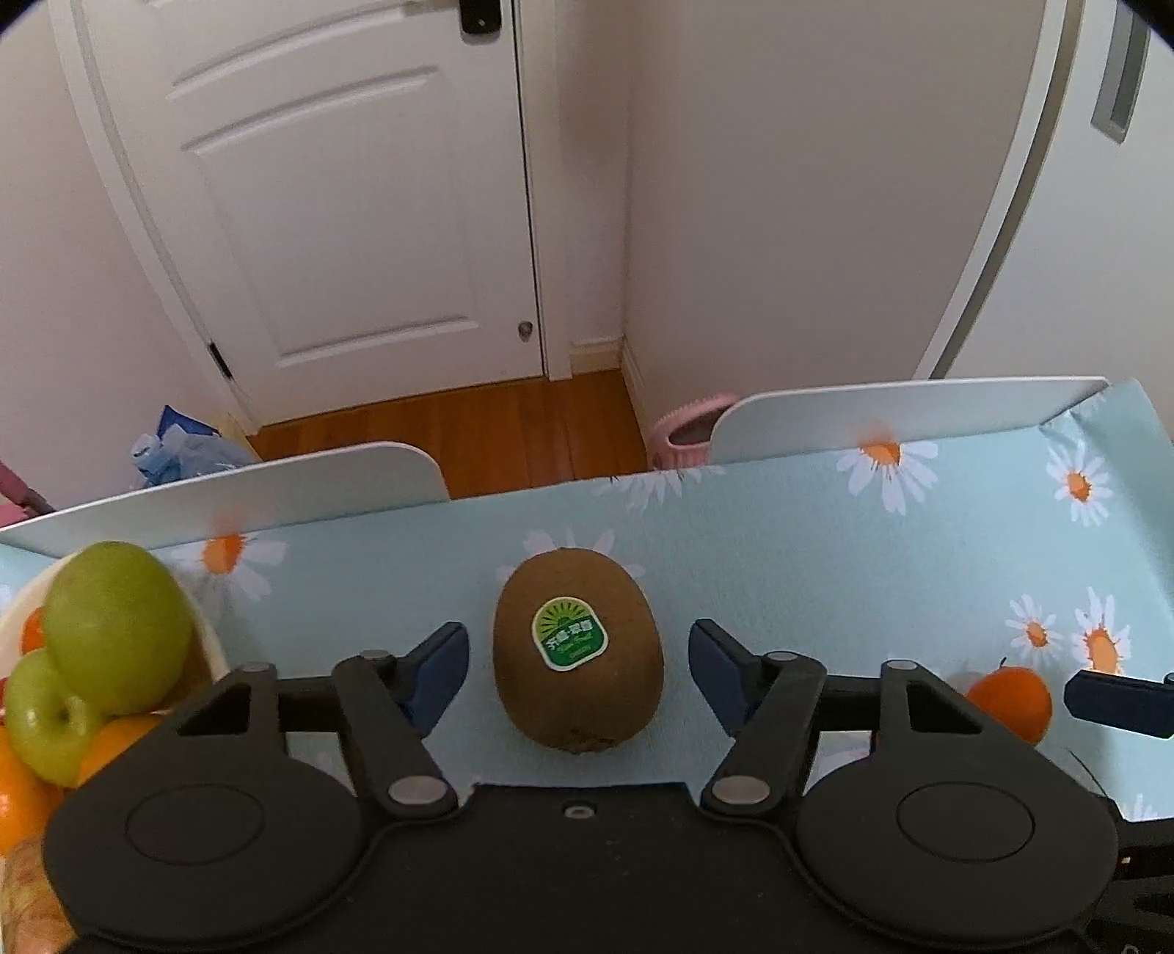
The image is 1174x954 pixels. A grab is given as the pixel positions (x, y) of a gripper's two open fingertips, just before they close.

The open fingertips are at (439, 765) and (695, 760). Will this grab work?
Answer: No

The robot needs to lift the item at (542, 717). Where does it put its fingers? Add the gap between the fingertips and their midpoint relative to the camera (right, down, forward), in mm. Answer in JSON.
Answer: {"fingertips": [[467, 669], [677, 649]], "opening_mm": 67, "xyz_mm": [-3, 49, 169]}

